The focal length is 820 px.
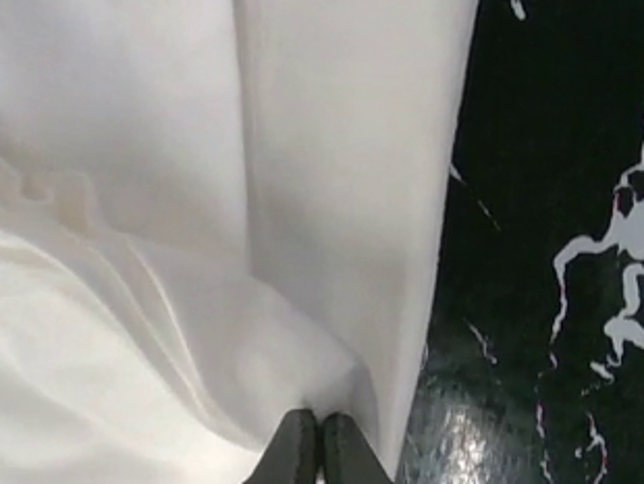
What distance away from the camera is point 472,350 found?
195 millimetres

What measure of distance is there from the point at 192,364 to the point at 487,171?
0.078 meters

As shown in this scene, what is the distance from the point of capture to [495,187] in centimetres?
18.6

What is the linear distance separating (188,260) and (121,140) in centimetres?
3.2

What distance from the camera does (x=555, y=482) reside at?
0.650 ft

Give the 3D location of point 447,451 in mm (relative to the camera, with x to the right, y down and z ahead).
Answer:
(32, 53, 201)

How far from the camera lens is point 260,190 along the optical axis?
0.190 metres

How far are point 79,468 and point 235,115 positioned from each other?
0.095 metres

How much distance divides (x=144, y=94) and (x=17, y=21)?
1.29 inches

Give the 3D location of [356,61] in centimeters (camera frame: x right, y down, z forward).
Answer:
(0.7, -3.9, 18.1)

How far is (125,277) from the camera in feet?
0.593

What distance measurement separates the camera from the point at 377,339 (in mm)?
197

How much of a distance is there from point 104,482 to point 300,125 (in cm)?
10.0

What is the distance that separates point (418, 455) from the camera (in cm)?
20.3

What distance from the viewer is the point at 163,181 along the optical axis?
19.4 centimetres

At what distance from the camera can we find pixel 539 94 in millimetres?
180

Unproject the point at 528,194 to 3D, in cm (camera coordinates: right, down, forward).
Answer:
(4.6, -1.0, 18.4)

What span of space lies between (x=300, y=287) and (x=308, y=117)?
0.131 ft
